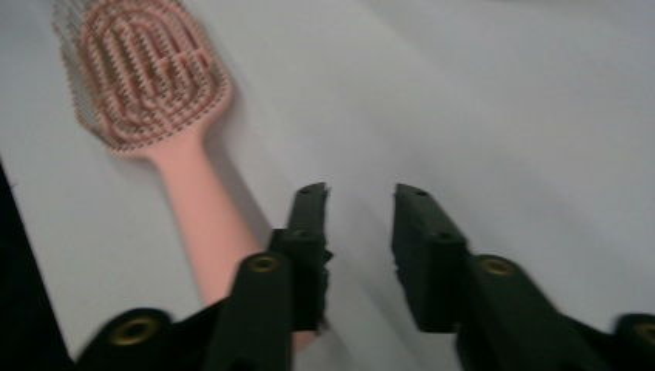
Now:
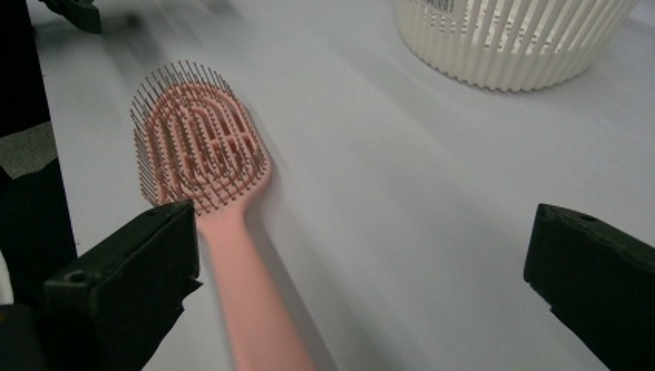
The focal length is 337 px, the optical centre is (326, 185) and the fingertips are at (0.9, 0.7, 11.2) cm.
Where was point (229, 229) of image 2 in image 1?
[186, 157]
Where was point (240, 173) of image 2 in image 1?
[195, 96]
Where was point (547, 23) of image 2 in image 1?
out of view
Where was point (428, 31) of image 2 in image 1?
out of view
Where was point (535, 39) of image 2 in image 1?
out of view
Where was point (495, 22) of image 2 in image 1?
out of view
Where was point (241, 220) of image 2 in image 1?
[199, 146]
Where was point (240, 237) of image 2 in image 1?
[198, 165]
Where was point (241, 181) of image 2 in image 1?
[197, 104]
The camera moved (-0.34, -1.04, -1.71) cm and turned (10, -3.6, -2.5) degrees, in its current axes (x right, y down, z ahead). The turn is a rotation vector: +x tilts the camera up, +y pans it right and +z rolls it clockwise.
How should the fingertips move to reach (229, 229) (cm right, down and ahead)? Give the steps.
In image 1: (186, 157)
Lens distortion: small
Without the rotation = (186, 157) rotated by (-10, 3.6, 2.5) degrees = (210, 210)
Shift in x = 210 - 229 = -19 px
Pixels from centre = 210 - 326 = -116 px
Depth = (focal length * move right - pixels from centre * move ahead) / shift = (337 * (-0.34) - (-116) * (-1.71)) / (-19) = (-114.58 - 198.36) / (-19) = -312.94 / (-19) = 16.5 cm
Right of the camera = (x - centre x) * depth / focal length = (229 - 326) * 16.5 / 337 = -4.7 cm
Down from the camera = (y - centre y) * depth / focal length = (229 - 185) * 16.5 / 337 = 2.2 cm
Offset = (right, down, depth) - fingertips = (-4.7, 2.2, 16.5) - (0.9, 0.7, 11.2) = (-5.6, 1.5, 5.3) cm
Would the fingertips close on that exact spot? no
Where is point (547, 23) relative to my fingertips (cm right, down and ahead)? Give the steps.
In image 1: out of view, so can't triangulate
Depth by eye ≈ 17.6 cm
Right of the camera ≈ 11.7 cm
Down from the camera ≈ -8.5 cm
Offset = (right, down, depth) - fingertips = (11.7, -8.5, 17.6) - (0.9, 0.7, 11.2) = (10.8, -9.2, 6.4) cm
Would the fingertips close on that exact spot? no
